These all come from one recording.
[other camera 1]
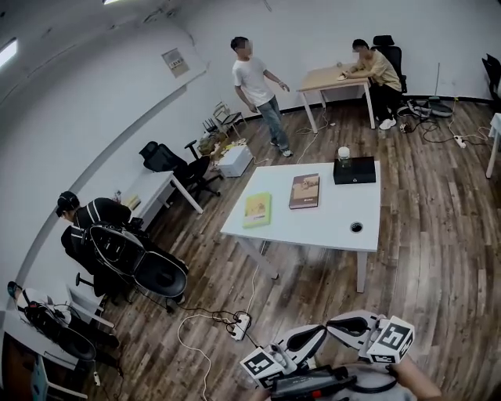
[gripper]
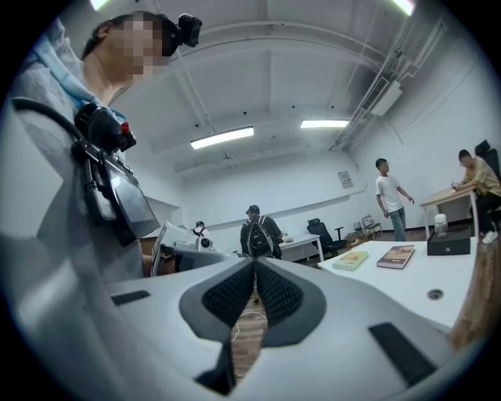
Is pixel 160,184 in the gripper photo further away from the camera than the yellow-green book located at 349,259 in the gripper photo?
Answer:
Yes
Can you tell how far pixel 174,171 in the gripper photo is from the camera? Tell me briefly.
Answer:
About 303 cm.
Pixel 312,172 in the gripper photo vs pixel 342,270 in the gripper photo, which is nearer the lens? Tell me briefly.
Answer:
pixel 342,270 in the gripper photo
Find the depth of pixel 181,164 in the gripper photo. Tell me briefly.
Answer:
Maybe 307 cm.
